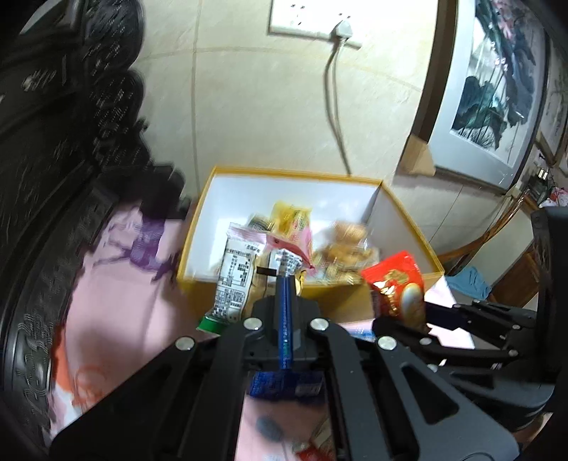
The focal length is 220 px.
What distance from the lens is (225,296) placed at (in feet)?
0.420

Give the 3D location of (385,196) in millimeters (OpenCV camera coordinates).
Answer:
(193, -55, 380)

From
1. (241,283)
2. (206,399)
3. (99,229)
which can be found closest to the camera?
(206,399)

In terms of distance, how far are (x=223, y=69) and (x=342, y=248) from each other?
372 millimetres

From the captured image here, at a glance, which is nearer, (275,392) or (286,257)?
(286,257)

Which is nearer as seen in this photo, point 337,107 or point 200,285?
point 200,285

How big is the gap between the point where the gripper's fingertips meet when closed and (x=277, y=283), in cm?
1.9

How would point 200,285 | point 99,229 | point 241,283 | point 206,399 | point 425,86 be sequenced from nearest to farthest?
1. point 206,399
2. point 241,283
3. point 200,285
4. point 99,229
5. point 425,86

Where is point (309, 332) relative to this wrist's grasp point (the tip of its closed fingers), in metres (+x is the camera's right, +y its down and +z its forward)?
(0.010, 0.007, -0.052)

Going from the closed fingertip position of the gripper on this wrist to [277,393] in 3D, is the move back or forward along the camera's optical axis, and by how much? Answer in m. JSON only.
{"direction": "forward", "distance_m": 0.067}

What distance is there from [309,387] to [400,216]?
295 mm

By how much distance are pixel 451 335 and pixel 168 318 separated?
476 millimetres

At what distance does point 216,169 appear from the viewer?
0.356 meters

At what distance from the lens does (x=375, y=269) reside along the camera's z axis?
142 mm

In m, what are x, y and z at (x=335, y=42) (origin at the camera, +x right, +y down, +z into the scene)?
(0.094, -0.331, 0.282)

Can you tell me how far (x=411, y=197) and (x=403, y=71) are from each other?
14.00 inches

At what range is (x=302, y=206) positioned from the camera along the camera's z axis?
1.387 feet

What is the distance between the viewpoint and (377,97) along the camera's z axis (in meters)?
0.361

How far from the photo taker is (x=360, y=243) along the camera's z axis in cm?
38.0

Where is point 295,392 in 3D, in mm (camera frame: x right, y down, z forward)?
(14, 192, 197)

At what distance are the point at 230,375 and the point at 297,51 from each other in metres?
0.431

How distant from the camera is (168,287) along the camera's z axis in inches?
11.62

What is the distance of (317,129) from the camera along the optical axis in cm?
40.6

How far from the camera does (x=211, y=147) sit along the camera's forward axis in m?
0.407

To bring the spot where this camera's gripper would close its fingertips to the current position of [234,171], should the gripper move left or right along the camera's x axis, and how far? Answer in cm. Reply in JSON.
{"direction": "left", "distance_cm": 8.4}

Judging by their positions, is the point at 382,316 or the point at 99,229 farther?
the point at 99,229

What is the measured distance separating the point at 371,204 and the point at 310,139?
0.602 feet
